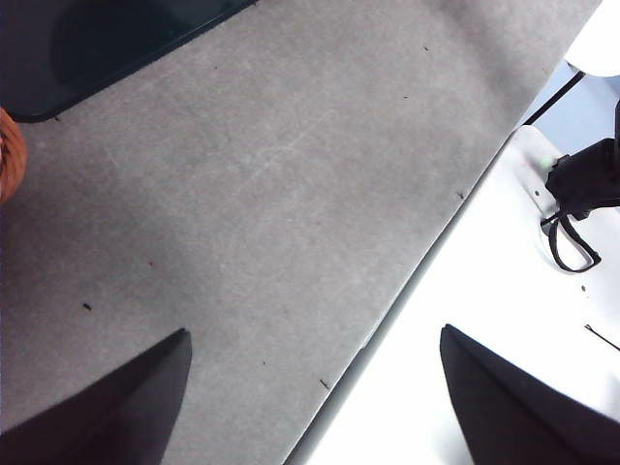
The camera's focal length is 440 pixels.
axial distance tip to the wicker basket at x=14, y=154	4.1 inches
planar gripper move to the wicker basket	left 5.7 inches / up 1.3 inches
